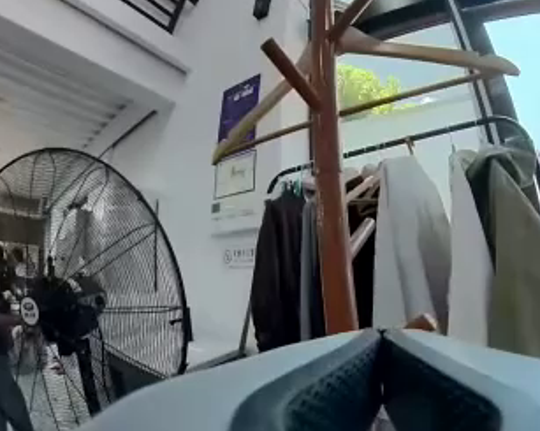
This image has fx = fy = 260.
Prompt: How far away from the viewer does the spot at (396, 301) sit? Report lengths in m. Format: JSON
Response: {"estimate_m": 0.54}

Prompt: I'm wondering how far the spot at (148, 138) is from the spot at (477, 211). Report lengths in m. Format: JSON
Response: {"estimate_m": 2.30}

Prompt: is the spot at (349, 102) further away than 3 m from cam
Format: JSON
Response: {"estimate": false}

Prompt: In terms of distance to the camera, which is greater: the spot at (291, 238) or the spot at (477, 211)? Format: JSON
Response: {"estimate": "spot at (291, 238)"}

